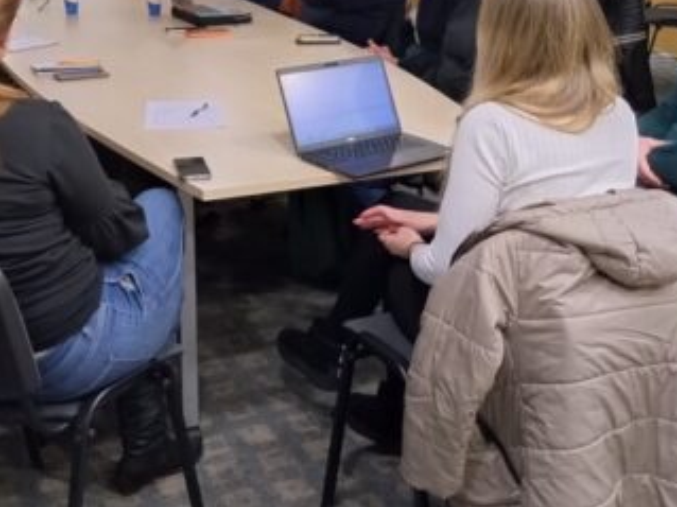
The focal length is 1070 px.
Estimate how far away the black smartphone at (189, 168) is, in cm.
219.7
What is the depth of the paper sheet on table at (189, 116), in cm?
261.7
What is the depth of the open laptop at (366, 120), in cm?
240.0
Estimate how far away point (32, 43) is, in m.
3.55
